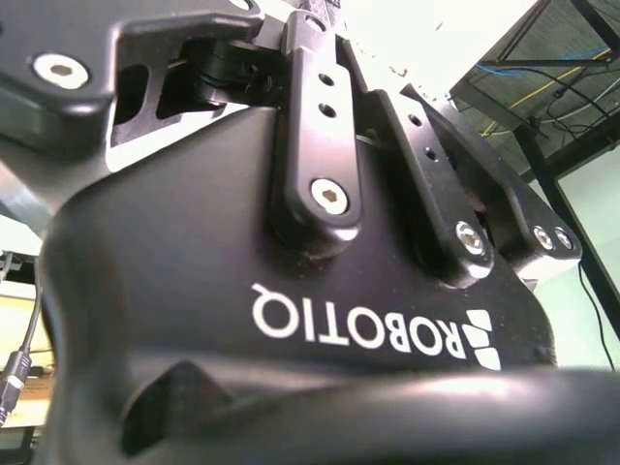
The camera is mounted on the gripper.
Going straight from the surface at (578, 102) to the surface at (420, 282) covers 147 centimetres.
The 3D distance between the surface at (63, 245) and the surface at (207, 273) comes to 2 centimetres.
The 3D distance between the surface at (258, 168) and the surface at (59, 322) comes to 5 centimetres.
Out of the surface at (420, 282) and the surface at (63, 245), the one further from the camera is the surface at (420, 282).
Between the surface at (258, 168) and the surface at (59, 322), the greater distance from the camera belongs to the surface at (258, 168).
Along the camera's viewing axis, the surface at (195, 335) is 6 centimetres out.
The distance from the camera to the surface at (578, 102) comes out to 121 centimetres.
